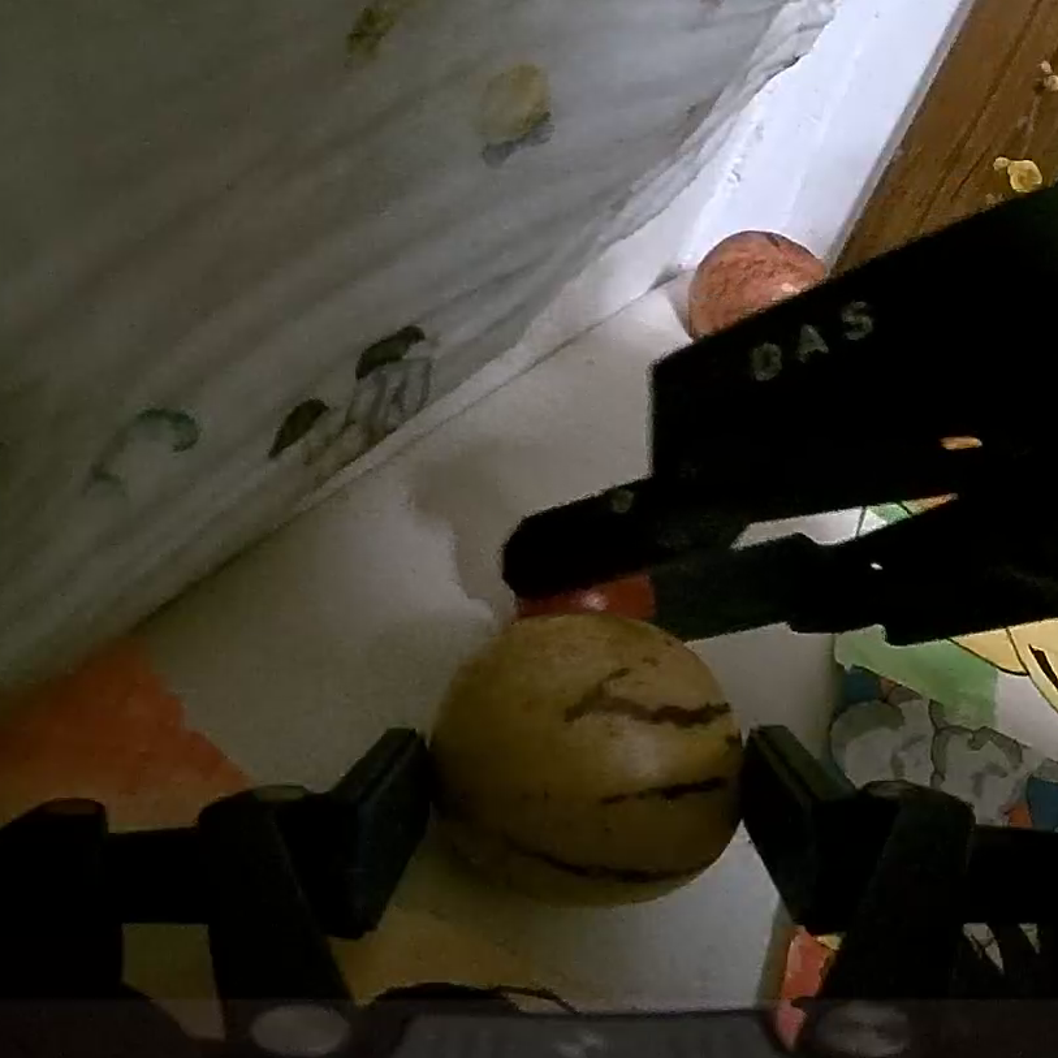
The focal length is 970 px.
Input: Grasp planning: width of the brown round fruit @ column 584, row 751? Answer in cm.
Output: About 4.7 cm, judging by the image.
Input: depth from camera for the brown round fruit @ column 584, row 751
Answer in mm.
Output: Somewhere near 136 mm.
